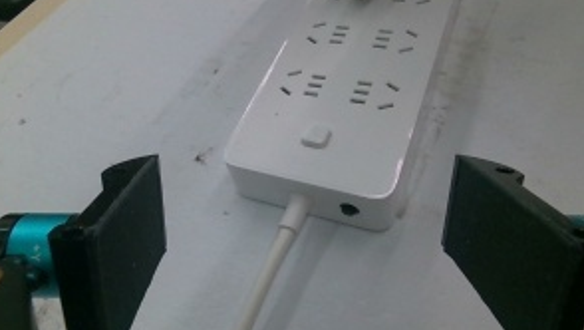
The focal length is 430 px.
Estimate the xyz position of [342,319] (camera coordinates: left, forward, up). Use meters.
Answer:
(-0.022, 0.189, -0.068)

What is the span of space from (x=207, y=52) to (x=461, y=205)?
0.821ft

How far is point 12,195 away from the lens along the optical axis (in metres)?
0.27

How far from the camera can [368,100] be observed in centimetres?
22.3

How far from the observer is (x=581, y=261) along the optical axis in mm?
71

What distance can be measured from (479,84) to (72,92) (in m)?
0.28

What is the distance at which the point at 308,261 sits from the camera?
0.682ft

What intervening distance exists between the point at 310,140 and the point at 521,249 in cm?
13.6

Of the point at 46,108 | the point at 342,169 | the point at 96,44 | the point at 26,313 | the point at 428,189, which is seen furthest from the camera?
the point at 96,44

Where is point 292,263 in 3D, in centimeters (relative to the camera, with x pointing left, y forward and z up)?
(0.0, 20.9, -4.8)

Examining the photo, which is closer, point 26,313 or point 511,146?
point 26,313

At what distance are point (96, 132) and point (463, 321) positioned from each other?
24.7 cm

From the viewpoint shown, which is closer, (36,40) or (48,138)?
(48,138)

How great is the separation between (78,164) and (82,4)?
0.648 feet

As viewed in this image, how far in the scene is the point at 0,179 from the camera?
276mm

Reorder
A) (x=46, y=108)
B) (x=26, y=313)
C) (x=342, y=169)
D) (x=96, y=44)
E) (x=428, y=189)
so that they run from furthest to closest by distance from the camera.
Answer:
(x=96, y=44) > (x=46, y=108) > (x=428, y=189) > (x=342, y=169) > (x=26, y=313)

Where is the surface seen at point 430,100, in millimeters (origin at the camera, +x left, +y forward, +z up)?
(-76, 244, 35)

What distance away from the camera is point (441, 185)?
221 mm

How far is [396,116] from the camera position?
214 mm

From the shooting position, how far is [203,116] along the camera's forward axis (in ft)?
0.91

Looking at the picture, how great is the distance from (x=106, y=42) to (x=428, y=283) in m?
0.30

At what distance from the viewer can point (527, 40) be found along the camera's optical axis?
0.27 metres

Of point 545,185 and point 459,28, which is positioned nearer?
point 545,185
